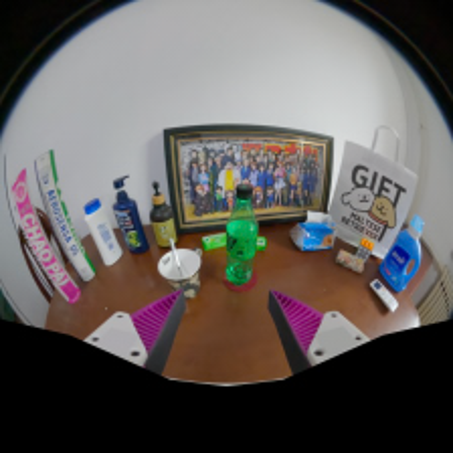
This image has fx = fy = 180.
Comparing how far the gift bag and the green bottle are from the camera, the nearer is the green bottle.
Side to side, the width of the green bottle is about 5.4 centimeters.
Between the cup and the blue container near 126,213, the one that comes first in depth is the cup.
